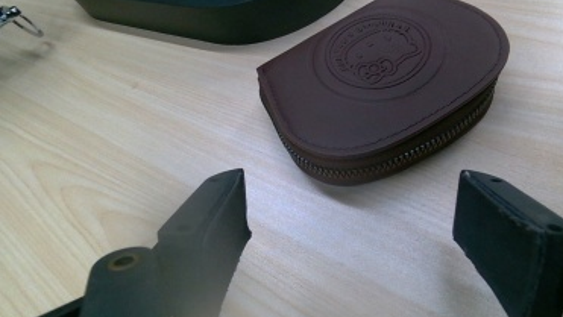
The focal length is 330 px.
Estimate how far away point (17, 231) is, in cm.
18.8
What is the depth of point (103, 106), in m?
0.226
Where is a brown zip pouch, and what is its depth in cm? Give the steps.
Position in the image: (377, 91)
Edges: (284, 145), (496, 23)
Apparent size = √((496 − 284)² + (145 − 23)²) = 245 px
Physical size ≈ 10.7 cm
Depth = focal length × physical size / apparent size = 330 × 10.7 / 245 = 14.4 cm
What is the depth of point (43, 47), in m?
0.292
